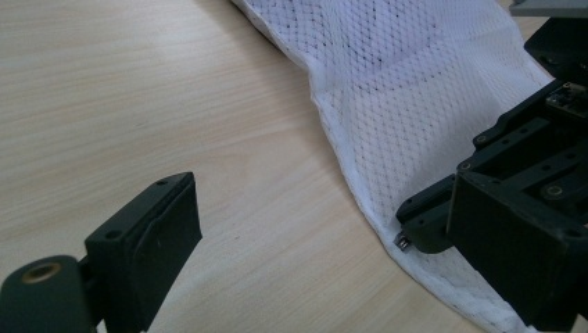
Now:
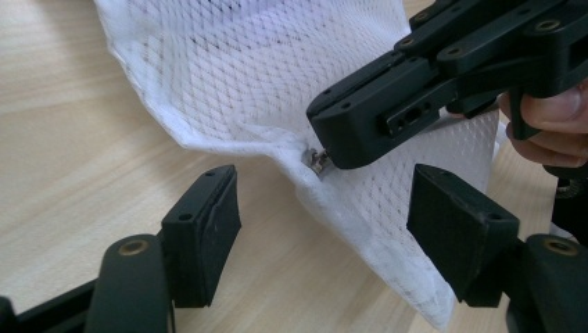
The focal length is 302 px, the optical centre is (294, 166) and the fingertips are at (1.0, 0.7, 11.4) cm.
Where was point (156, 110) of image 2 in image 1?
[334, 141]
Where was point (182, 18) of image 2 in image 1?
[346, 74]
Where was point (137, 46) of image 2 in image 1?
[328, 96]
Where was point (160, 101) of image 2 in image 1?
[339, 132]
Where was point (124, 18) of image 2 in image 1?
[322, 79]
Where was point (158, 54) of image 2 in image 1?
[340, 101]
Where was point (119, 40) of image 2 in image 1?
[318, 93]
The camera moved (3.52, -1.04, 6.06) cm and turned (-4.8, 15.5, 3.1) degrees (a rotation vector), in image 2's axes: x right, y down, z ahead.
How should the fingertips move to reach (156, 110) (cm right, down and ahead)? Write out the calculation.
In image 1: (334, 141)
Lens distortion: small
With the camera's turn undone = (334, 141) rotated by (4.8, -15.5, -3.1) degrees = (250, 115)
Parallax in x = 250 - 156 = 94 px
Pixels from centre = 250 - 294 = -44 px
Depth = (focal length * move right - pixels from centre * move ahead) / parallax = (302 * 3.52 - (-44) * 6.06) / 94 = (1063.04 - (-266.64)) / 94 = 1329.68 / 94 = 14.1 cm
Right of the camera = (x - centre x) * depth / focal length = (156 - 294) * 14.1 / 302 = -6.4 cm
Down from the camera = (y - centre y) * depth / focal length = (110 - 166) * 14.1 / 302 = -2.6 cm
Offset = (right, down, depth) - fingertips = (-6.4, -2.6, 14.1) - (1.0, 0.7, 11.4) = (-7.4, -3.3, 2.7) cm
Between the fingers? no
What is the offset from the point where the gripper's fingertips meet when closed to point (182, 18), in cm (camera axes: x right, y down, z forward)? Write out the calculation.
In image 1: (346, 74)
Lens distortion: small
With the camera's turn undone = (346, 74) rotated by (4.8, -15.5, -3.1) degrees = (258, 46)
Parallax in x = 258 - 182 = 76 px
Pixels from centre = 258 - 294 = -36 px
Depth = (focal length * move right - pixels from centre * move ahead) / parallax = (302 * 3.52 - (-36) * 6.06) / 76 = (1063.04 - (-218.16)) / 76 = 1281.2 / 76 = 16.9 cm
Right of the camera = (x - centre x) * depth / focal length = (182 - 294) * 16.9 / 302 = -6.3 cm
Down from the camera = (y - centre y) * depth / focal length = (18 - 166) * 16.9 / 302 = -8.3 cm
Offset = (right, down, depth) - fingertips = (-6.3, -8.3, 16.9) - (1.0, 0.7, 11.4) = (-7.3, -9.0, 5.5) cm
Between the fingers? no
